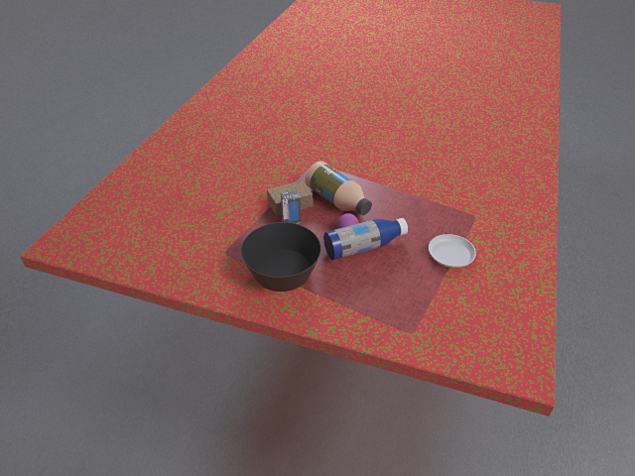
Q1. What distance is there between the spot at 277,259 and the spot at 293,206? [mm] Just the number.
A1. 102

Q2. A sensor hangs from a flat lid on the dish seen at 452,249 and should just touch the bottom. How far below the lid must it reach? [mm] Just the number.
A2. 10

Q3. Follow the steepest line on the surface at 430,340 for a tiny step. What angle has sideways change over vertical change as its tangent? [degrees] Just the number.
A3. 90

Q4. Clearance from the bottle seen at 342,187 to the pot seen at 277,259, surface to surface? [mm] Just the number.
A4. 114

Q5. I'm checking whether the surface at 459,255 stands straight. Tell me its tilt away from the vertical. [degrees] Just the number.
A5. 90

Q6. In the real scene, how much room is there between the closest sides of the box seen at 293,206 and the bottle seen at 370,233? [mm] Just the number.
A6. 69

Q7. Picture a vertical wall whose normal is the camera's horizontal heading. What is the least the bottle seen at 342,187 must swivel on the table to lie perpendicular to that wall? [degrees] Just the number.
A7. 41

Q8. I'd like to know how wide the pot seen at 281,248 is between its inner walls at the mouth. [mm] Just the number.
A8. 130

